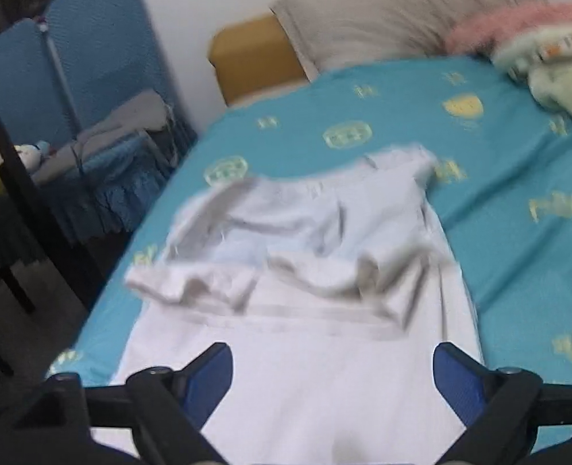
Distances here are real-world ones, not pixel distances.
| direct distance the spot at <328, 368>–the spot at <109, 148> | 924 mm |
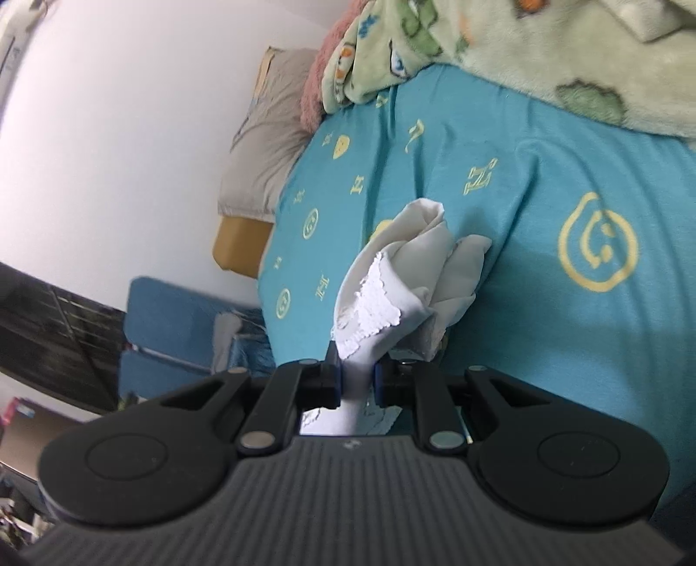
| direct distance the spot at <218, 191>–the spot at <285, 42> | 698 mm |
